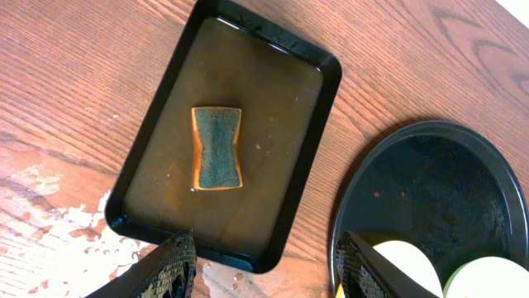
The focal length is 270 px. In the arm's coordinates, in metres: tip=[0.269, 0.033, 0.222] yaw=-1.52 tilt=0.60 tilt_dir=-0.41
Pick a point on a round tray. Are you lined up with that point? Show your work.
Round tray: pixel (434, 195)
Going straight down, the gripper lands at: (207, 192)
Offset right in the picture ≈ 0.336 m
Offset up in the picture ≈ -0.011 m
Picture right, in the arm's axes = (cos(yaw), sin(yaw)) = (cos(-1.52), sin(-1.52)) = (0.051, -0.999)
Picture up, in the arm's axes = (-sin(yaw), cos(yaw)) = (0.999, 0.051)
Move = offset right × picture right + offset up × picture up = 0.336 × (0.051, -0.999) + (-0.011) × (0.999, 0.051) = (0.006, -0.336) m
Target = tip + move = (0.269, 0.033) + (0.006, -0.336) = (0.275, -0.303) m
Distance to move = √(0.006² + (-0.336)²) = 0.336 m
Lined up (within 0.02 m)? 0.336 ≥ 0.02, so no
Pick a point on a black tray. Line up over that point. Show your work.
Black tray: pixel (250, 26)
Going straight down, the gripper lands at: (207, 192)
Offset right in the picture ≈ 0.044 m
Offset up in the picture ≈ 0.200 m
Picture right, in the arm's axes = (cos(yaw), sin(yaw)) = (cos(-1.52), sin(-1.52)) = (0.051, -0.999)
Picture up, in the arm's axes = (-sin(yaw), cos(yaw)) = (0.999, 0.051)
Move = offset right × picture right + offset up × picture up = 0.044 × (0.051, -0.999) + 0.200 × (0.999, 0.051) = (0.202, -0.034) m
Target = tip + move = (0.269, 0.033) + (0.202, -0.034) = (0.471, -0.001) m
Distance to move = √(0.202² + (-0.034)²) = 0.205 m
Lined up before the move (within 0.02 m)? 0.205 ≥ 0.02, so no
